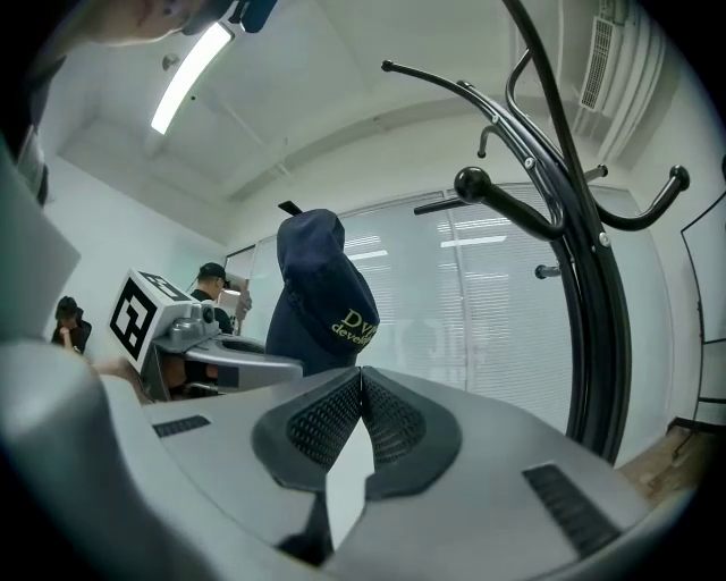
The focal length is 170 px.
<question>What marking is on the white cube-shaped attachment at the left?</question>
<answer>It has black-and-white square patterns that look like fiducial markers.</answer>
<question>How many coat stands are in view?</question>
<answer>One</answer>
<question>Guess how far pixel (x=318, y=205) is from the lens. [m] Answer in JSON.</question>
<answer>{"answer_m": 1.67}</answer>
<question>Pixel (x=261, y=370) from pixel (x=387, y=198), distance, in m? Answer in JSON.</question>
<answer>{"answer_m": 1.54}</answer>
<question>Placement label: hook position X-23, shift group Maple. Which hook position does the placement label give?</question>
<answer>X-23</answer>
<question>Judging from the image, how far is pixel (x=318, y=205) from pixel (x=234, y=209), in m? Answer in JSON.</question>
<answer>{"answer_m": 1.90}</answer>
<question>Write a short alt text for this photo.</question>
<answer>A fisheye view from a gripper shows a dark hanging item with yellow lettering beside a black coat stand in a white room.</answer>
